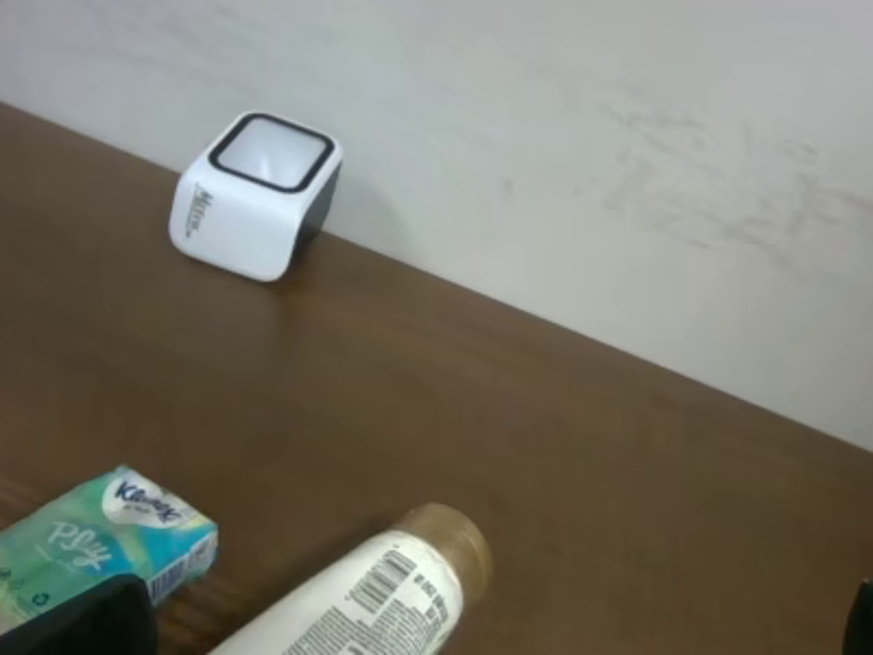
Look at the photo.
I need to know whether the turquoise Kleenex pack at (118, 529) is less than 50cm from the hand's fingertips. Format: JSON -> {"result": true}
How much more must the gripper move forward for its fingers to be level with the barcode at (369, 594) (centimeters)? Roughly is fine. Format: JSON -> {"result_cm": 13}
Relative to the TCP, is the barcode at (369, 594) off to the right? Format: JSON -> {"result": false}
